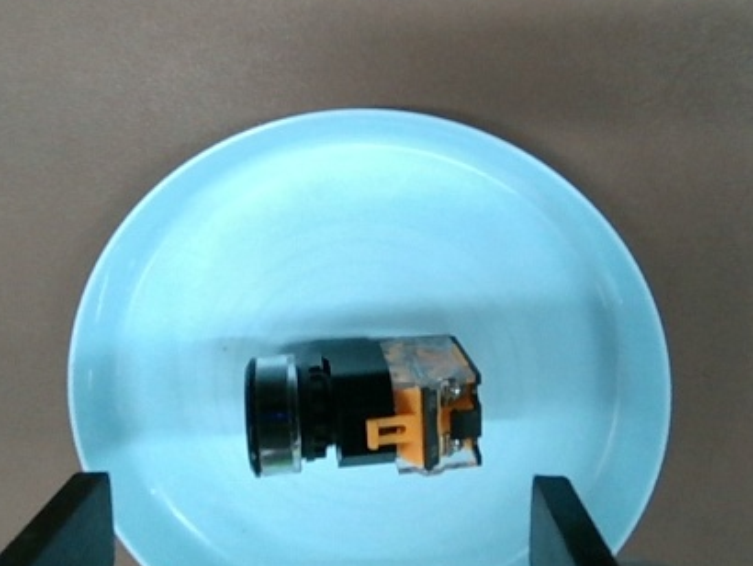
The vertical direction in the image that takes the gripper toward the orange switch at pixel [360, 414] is up.
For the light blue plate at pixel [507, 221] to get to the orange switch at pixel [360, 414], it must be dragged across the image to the left.
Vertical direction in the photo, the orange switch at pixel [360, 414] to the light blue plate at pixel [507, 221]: up.
